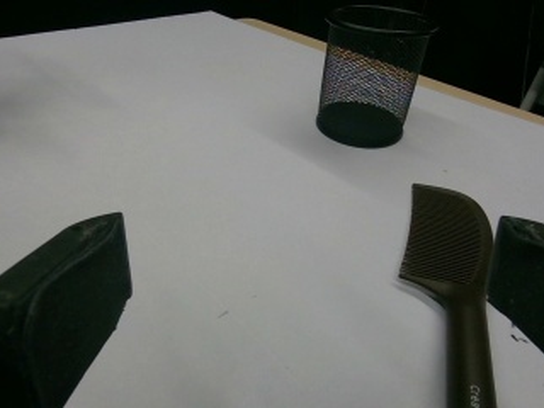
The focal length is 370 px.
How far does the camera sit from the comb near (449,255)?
222 mm
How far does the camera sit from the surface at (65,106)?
362 mm
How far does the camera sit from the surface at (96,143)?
312 mm
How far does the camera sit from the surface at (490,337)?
187 mm
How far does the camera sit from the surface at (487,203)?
275 mm
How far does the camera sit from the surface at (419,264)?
216 mm
